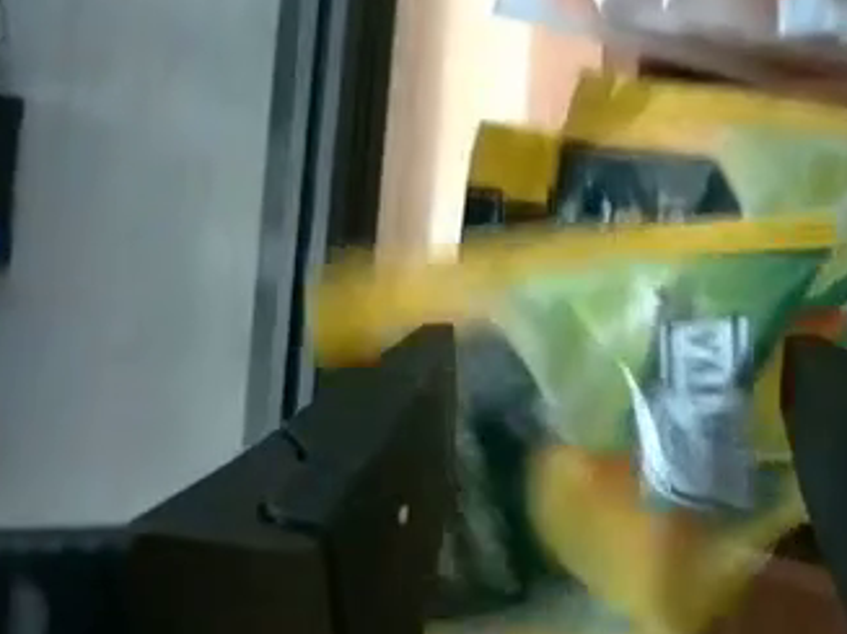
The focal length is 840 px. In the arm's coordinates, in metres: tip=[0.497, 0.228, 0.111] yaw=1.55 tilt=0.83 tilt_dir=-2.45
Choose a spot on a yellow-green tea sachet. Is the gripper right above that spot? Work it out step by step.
Yellow-green tea sachet: at (757, 342)
Spot straight below the gripper: (702, 376)
Gap right in the image ≈ 0.006 m
Gap up in the image ≈ 0.005 m
Image right, in the arm's axes = (cos(yaw), sin(yaw)) = (cos(1.55), sin(1.55)) = (0.021, 1.000)
Image up, in the arm's axes = (-sin(yaw), cos(yaw)) = (-1.000, 0.021)
Move = gap right × image right + gap up × image up = 0.006 × (0.021, 1.000) + 0.005 × (-1.000, 0.021) = (-0.005, 0.006) m
Goal = tip + move = (0.497, 0.228) + (-0.005, 0.006) = (0.492, 0.234) m
Length of the move = √((-0.005)² + 0.006²) = 0.008 m
Lined up (within 0.02 m)? 0.008 < 0.02, so yes
